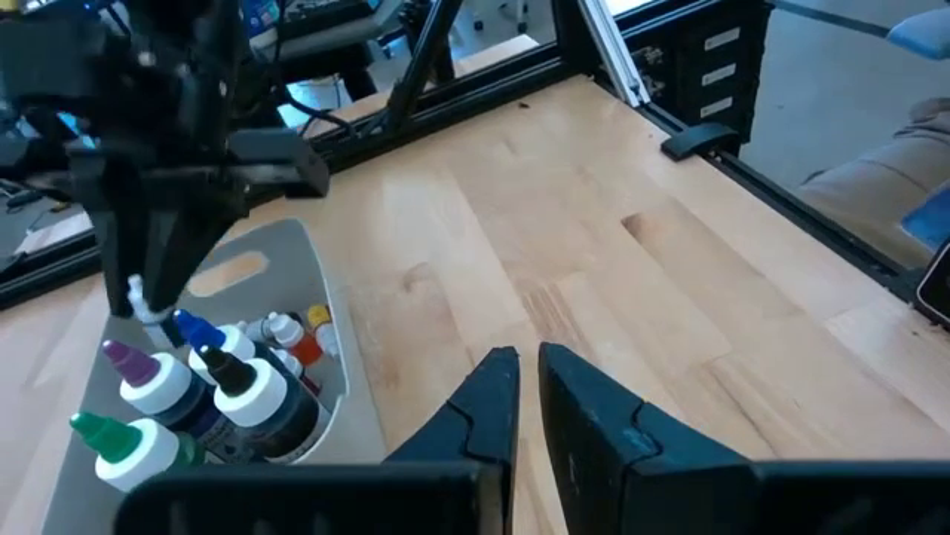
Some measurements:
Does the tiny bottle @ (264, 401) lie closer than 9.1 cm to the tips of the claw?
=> no
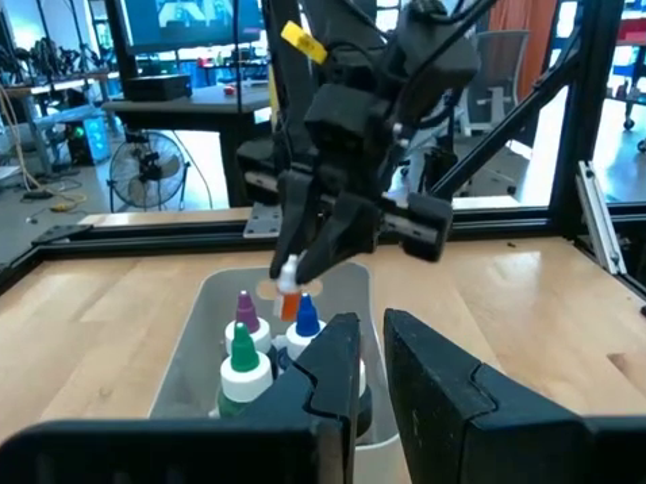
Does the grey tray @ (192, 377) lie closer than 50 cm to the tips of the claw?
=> yes
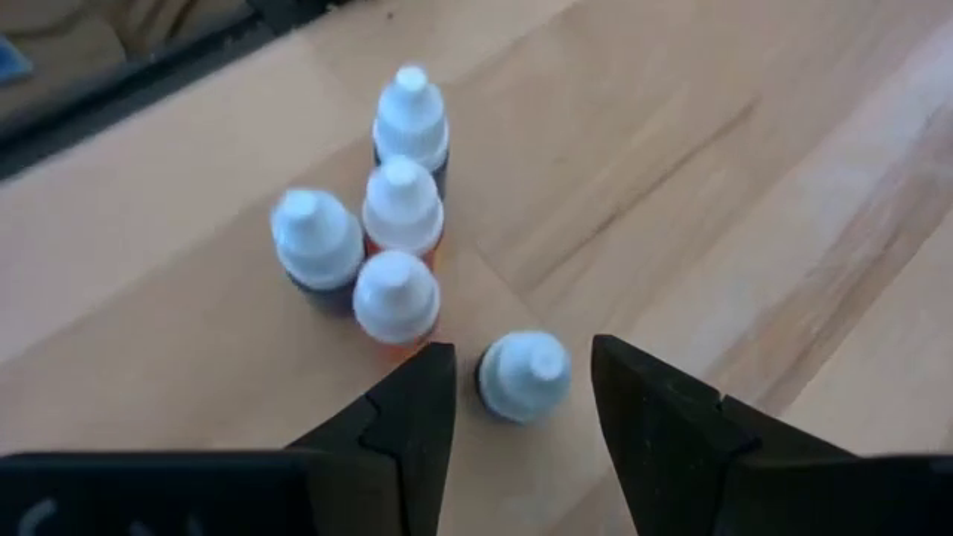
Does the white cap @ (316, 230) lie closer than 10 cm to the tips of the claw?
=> yes
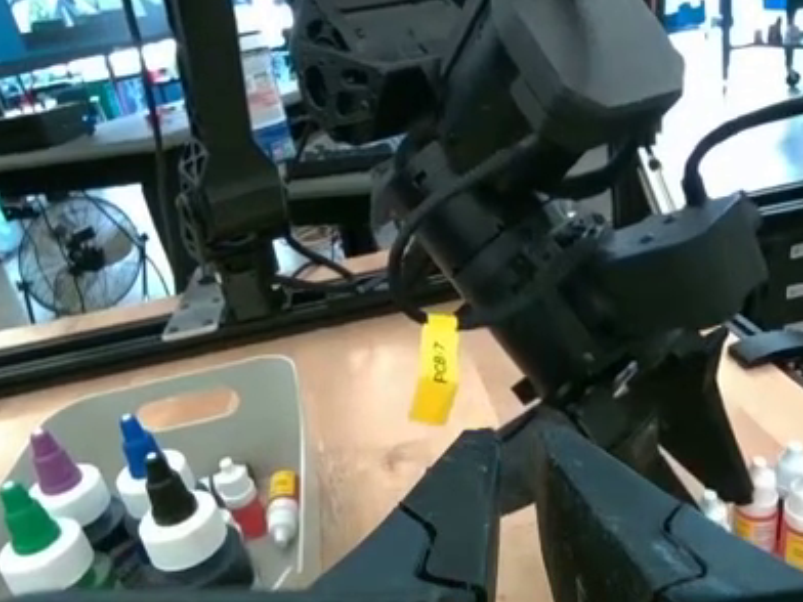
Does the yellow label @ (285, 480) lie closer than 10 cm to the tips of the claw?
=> no
